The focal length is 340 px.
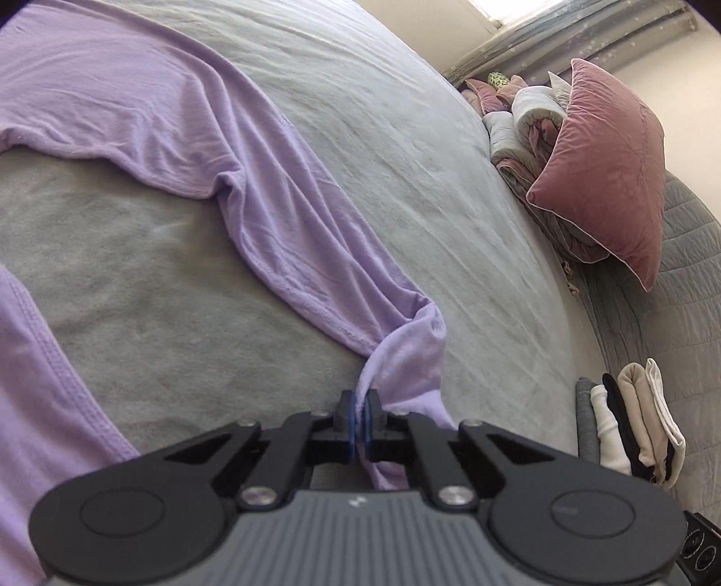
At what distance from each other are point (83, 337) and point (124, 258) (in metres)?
0.04

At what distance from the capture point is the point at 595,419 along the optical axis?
425mm

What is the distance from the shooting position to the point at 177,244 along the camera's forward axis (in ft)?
0.43

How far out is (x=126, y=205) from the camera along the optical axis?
0.386 feet

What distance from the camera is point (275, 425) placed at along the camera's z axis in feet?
0.43

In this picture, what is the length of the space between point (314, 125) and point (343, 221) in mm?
107

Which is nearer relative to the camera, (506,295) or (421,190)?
(421,190)

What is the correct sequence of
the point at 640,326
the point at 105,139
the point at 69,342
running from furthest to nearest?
the point at 640,326 → the point at 105,139 → the point at 69,342

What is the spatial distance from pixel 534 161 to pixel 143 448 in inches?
38.31

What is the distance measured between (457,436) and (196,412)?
0.09 meters

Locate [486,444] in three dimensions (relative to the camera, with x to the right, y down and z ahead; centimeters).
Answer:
(3.3, 3.3, 7.9)

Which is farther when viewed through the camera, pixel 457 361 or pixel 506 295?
pixel 506 295

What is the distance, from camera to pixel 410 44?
5.373ft

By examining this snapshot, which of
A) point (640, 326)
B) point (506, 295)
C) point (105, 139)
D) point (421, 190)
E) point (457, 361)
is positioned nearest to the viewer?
point (105, 139)

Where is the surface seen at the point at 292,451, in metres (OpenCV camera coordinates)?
(-0.016, 0.032, 0.076)

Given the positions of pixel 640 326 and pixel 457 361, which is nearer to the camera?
pixel 457 361

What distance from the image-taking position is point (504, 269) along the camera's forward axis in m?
0.42

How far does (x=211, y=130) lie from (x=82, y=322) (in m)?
0.13

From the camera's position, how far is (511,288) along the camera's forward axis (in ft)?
1.34

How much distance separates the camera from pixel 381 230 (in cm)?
25.0

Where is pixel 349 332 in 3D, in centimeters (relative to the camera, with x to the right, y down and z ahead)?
(-0.5, 0.8, 18.0)

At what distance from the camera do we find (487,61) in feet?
5.06

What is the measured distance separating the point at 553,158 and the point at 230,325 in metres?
0.83
